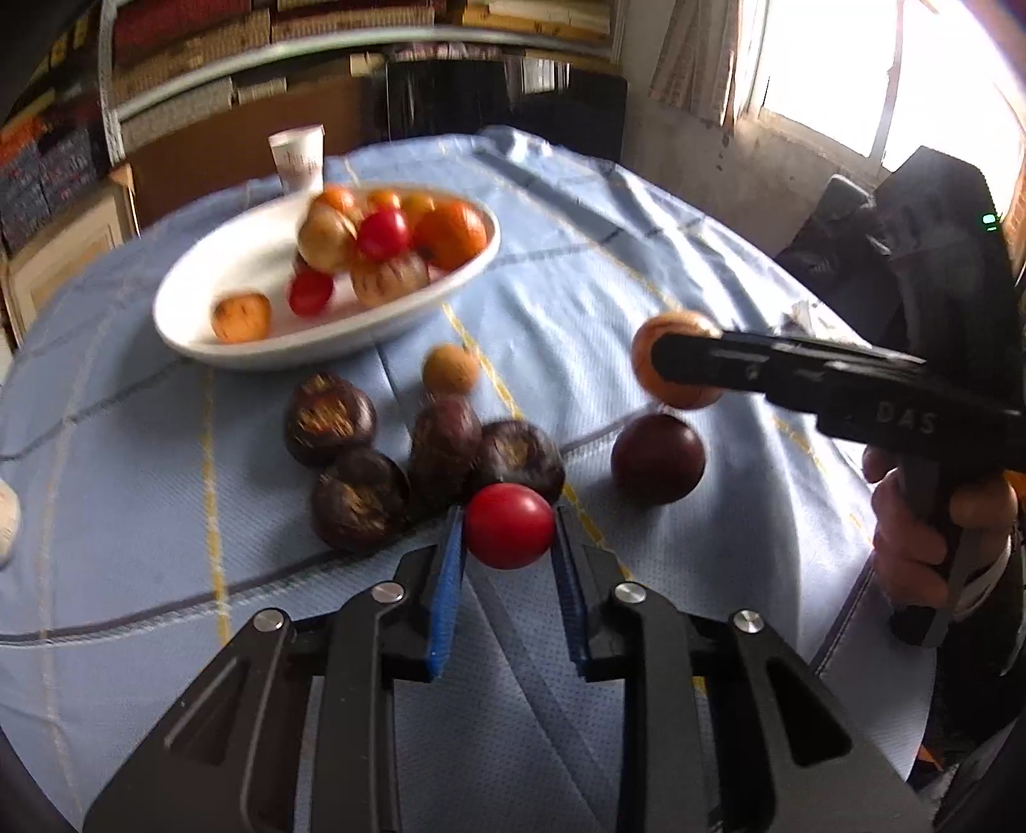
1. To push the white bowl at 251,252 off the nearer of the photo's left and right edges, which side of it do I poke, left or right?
right
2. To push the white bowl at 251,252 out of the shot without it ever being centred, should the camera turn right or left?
right
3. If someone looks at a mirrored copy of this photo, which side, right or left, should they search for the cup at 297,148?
right
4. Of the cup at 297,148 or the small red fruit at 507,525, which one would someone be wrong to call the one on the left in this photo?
the small red fruit
